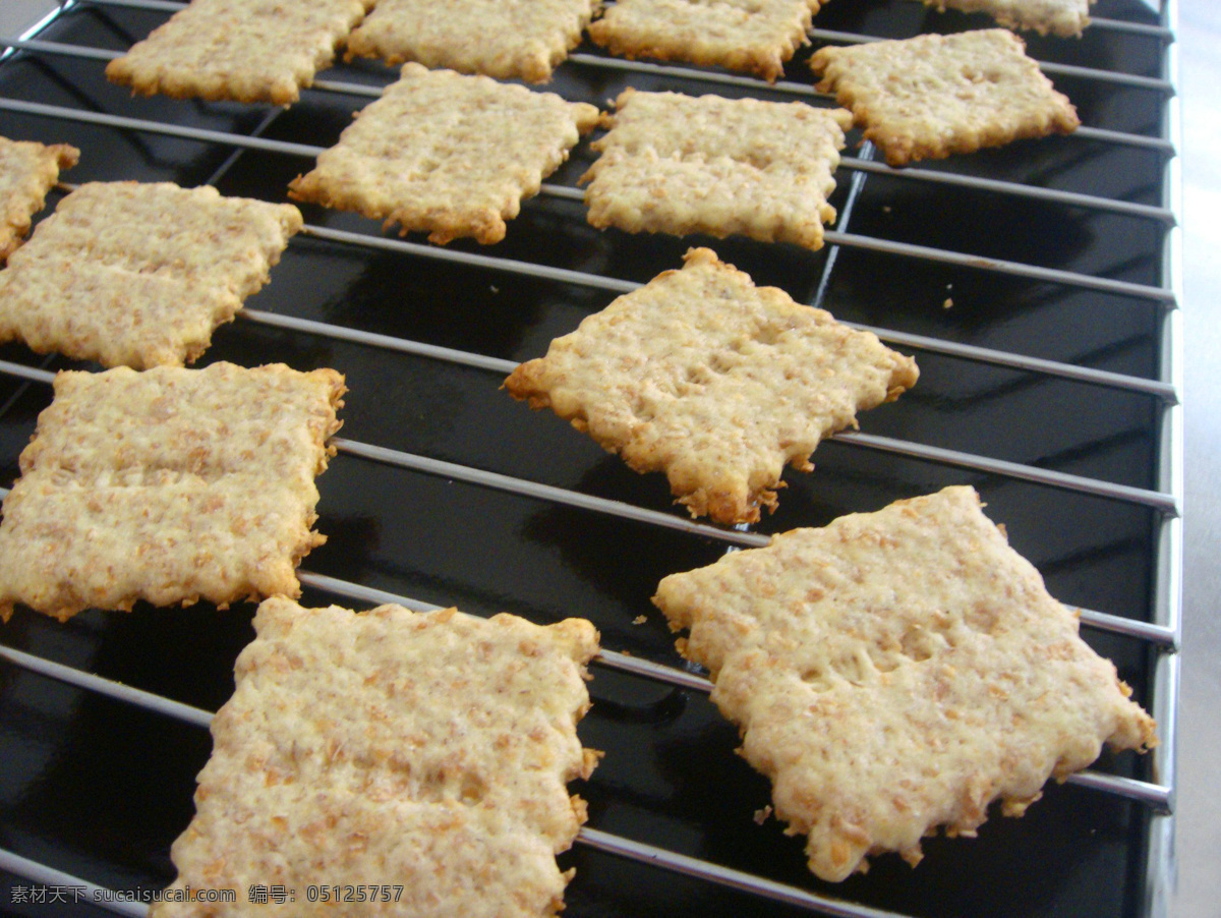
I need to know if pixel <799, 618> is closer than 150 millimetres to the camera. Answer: Nope
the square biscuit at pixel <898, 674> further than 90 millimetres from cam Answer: Yep
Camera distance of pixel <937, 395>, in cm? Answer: 23.8 centimetres or so.
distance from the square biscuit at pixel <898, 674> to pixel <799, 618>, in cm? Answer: It comes to 1.5 centimetres.
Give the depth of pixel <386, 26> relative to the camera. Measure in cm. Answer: That's 28.7 centimetres.
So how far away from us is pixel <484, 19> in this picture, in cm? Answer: About 28.8 centimetres from the camera.
